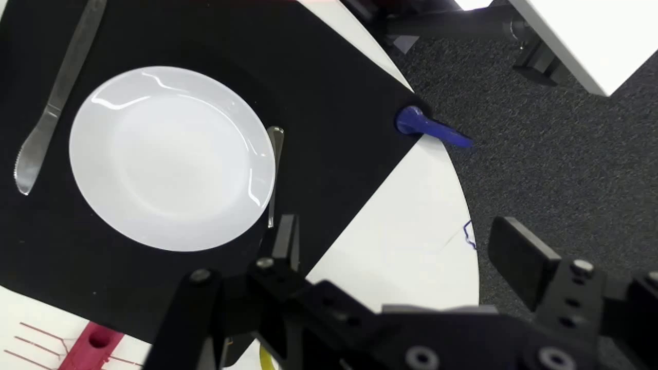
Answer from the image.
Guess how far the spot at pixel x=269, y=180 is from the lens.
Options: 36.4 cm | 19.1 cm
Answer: 36.4 cm
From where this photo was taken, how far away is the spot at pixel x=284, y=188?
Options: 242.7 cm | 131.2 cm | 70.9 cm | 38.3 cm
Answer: 38.3 cm
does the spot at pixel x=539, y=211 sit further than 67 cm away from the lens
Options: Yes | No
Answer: Yes
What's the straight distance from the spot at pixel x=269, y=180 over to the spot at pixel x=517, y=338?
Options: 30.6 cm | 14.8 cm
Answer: 30.6 cm
